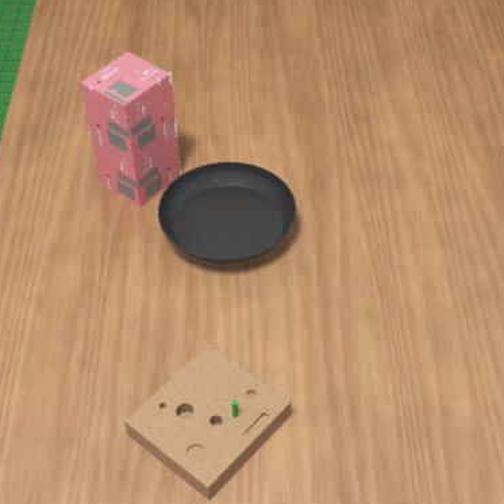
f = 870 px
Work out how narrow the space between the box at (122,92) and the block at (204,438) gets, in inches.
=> 8.0 inches
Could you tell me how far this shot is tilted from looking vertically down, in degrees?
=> 42 degrees
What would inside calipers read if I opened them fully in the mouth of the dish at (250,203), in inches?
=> 5.2 inches
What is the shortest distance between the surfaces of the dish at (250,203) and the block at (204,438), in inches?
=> 3.6 inches
